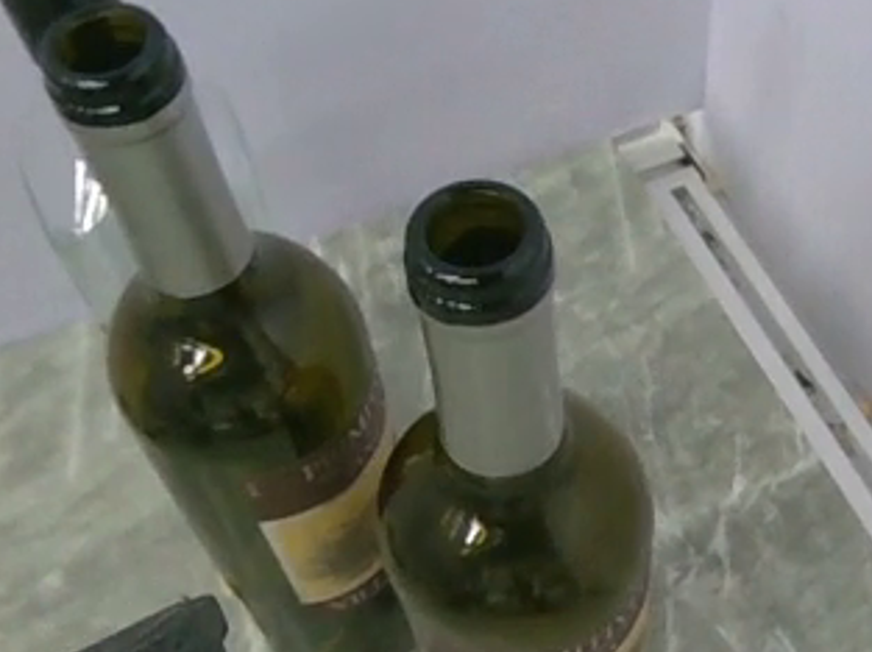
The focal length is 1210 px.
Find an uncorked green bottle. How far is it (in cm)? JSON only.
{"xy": [527, 553], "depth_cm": 29.4}
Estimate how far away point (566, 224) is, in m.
0.609
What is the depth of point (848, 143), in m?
0.529
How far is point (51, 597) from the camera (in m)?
0.506
